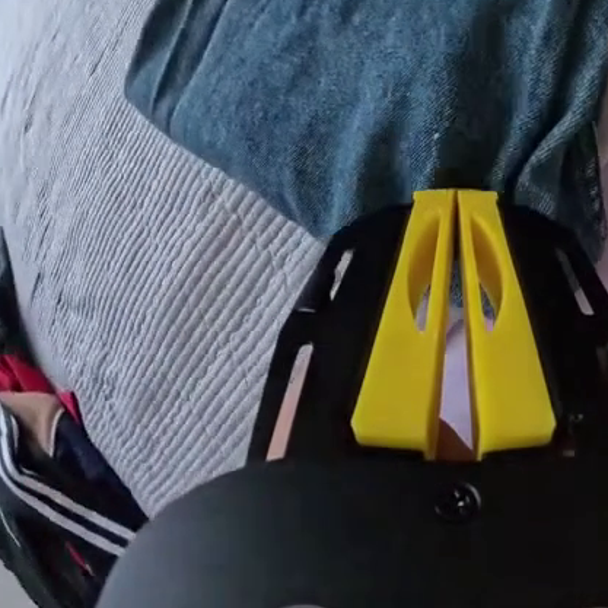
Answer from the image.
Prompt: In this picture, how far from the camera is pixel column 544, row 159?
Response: ~12.6 centimetres.

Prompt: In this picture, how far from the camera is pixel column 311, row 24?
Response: ~18.0 centimetres.

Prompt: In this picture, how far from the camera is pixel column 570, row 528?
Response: ~4.5 centimetres.

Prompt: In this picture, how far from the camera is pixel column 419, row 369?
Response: ~7.6 centimetres.

